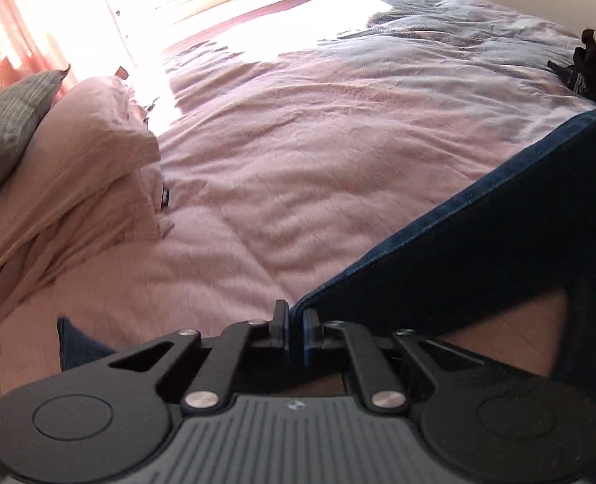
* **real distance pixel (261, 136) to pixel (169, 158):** 0.176 m
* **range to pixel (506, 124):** 0.396 m
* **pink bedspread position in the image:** (305, 166)
